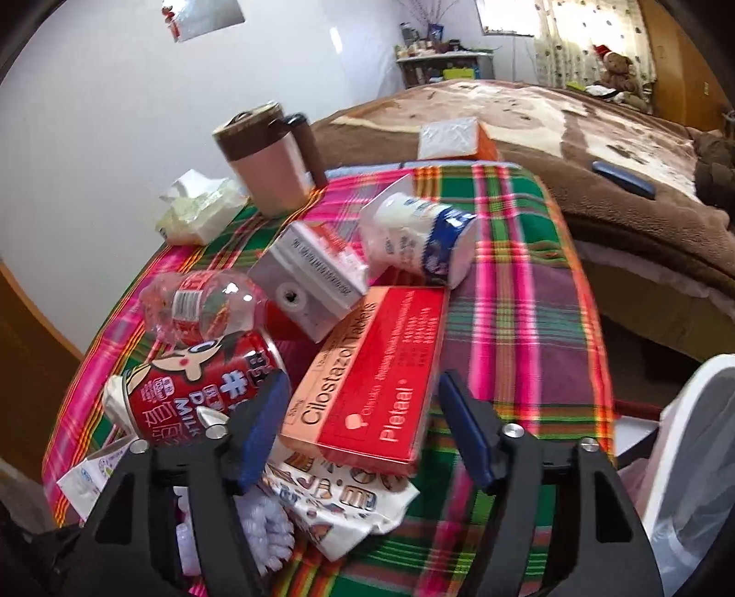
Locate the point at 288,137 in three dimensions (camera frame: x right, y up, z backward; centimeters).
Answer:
(-8.0, 18.8, -27.0)

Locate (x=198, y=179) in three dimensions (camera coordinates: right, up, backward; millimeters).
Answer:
(-250, 195, -354)

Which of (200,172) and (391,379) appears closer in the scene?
(391,379)

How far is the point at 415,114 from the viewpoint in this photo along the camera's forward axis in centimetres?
69.2

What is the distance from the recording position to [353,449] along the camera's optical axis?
9.6cm

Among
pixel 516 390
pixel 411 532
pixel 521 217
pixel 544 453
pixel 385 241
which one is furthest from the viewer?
pixel 521 217

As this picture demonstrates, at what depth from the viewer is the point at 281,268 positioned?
12.6 centimetres

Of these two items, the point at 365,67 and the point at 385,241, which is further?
the point at 365,67

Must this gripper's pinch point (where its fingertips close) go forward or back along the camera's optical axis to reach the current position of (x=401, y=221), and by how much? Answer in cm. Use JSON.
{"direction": "forward", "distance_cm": 3.7}

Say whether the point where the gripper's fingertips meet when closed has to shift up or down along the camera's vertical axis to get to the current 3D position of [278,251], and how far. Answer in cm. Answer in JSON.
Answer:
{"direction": "up", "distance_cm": 6.1}

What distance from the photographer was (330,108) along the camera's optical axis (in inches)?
56.14

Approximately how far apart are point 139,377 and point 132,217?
1175mm

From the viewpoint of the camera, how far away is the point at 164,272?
1.069 ft

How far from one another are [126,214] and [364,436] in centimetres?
125.8

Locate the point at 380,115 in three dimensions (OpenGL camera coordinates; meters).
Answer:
(0.060, 0.566, -0.703)

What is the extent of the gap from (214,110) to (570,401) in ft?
4.83

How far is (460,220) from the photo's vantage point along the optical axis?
6.01 inches

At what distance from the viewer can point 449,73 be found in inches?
61.60

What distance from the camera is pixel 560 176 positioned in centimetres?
33.0

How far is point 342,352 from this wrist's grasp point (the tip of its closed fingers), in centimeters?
1.8

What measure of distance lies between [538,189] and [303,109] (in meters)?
1.54

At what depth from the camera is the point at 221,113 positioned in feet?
3.18

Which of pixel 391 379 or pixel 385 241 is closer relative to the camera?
pixel 391 379

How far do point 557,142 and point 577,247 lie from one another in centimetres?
31.8

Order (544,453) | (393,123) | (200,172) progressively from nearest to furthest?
(544,453)
(393,123)
(200,172)

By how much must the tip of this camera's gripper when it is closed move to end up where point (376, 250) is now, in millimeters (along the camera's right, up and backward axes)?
(10, 73, -53)

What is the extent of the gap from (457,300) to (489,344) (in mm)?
38
